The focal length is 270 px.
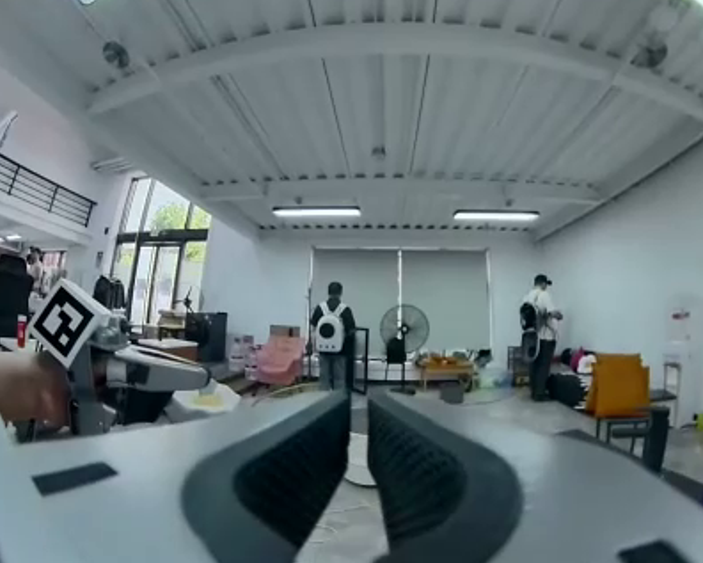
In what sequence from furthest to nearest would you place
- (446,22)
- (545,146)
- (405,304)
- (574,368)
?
(405,304)
(574,368)
(545,146)
(446,22)

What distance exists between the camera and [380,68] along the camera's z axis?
1.608m

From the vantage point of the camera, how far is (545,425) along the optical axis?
2.399 meters

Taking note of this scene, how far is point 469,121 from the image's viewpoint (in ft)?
6.747

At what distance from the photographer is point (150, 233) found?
614.3 cm

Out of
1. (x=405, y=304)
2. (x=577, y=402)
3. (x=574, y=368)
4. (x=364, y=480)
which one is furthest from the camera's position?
(x=405, y=304)

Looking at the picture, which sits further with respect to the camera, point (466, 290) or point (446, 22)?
point (466, 290)

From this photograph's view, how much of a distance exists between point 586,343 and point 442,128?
3877mm

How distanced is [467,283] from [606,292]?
2.519 meters

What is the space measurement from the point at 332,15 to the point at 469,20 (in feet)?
2.814

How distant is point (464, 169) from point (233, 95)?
8.510ft

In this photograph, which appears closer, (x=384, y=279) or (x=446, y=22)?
(x=446, y=22)

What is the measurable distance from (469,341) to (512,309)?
1053 mm

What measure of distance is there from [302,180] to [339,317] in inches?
82.23

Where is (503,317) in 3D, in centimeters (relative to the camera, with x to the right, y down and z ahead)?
(293.5, 72.9, 476.0)

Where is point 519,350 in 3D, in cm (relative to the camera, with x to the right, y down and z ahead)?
(311.4, 134.5, 445.4)

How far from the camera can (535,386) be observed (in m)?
3.322

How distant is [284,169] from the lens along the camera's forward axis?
122.67 inches

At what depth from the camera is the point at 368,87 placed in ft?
5.928

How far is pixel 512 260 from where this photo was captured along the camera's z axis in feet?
15.988

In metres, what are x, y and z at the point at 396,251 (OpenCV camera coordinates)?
(0.912, -0.603, 5.298)

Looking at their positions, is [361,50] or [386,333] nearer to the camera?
[361,50]

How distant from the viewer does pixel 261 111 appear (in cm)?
209.2
